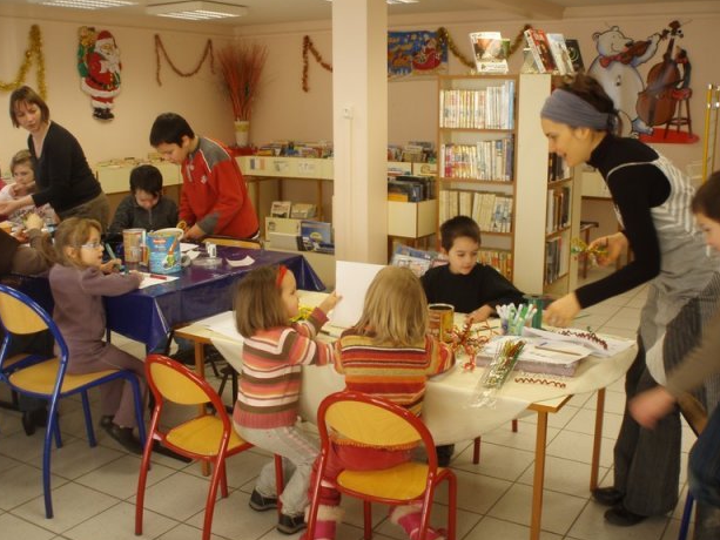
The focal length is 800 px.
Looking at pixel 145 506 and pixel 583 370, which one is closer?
pixel 583 370

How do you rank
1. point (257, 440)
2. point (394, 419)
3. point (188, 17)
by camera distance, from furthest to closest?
point (188, 17) > point (257, 440) > point (394, 419)

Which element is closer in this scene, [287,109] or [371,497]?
[371,497]

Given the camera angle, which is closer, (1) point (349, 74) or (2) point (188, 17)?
(1) point (349, 74)

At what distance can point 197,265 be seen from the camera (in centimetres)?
388

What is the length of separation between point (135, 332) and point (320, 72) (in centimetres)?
685

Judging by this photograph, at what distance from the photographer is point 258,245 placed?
14.6 feet

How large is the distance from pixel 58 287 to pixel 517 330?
1.94 m

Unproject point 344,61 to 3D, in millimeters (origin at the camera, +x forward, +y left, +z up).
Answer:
(5227, 100, 1370)

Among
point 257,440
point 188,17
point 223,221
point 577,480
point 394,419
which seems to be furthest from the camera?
point 188,17

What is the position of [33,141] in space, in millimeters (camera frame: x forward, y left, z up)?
(4635, 1898, 748)

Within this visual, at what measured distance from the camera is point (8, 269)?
3643mm

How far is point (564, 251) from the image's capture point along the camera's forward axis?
20.4 feet

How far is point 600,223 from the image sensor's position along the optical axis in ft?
27.7

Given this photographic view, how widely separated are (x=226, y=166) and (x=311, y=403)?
1957 mm

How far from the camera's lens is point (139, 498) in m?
2.95

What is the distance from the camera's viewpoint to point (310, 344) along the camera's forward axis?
8.84ft

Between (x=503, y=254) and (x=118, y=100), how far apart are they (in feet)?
16.3

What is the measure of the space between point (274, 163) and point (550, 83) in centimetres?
431

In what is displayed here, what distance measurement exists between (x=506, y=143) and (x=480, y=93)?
0.41m

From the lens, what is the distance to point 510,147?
18.7 ft

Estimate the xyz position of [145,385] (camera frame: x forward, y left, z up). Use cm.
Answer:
(368, 99, -54)

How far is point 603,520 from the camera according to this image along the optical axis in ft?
9.85
